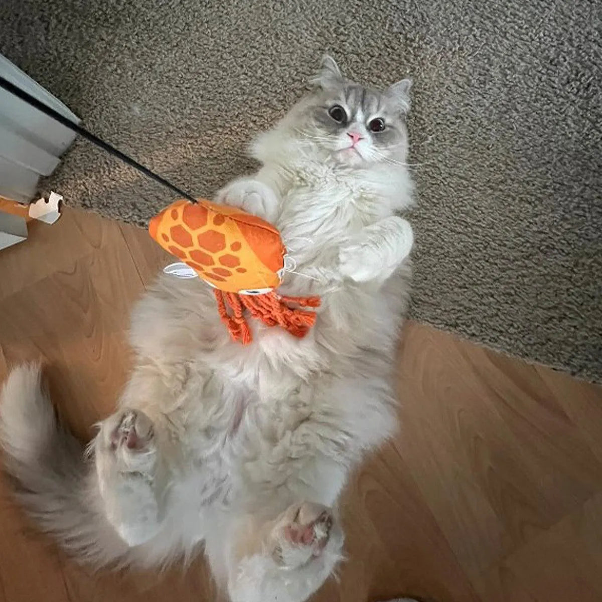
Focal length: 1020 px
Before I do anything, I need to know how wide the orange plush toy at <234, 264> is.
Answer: 7.8 centimeters
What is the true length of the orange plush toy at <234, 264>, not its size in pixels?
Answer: 17.0 centimeters
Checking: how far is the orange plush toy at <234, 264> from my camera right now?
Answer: 92.6 centimeters
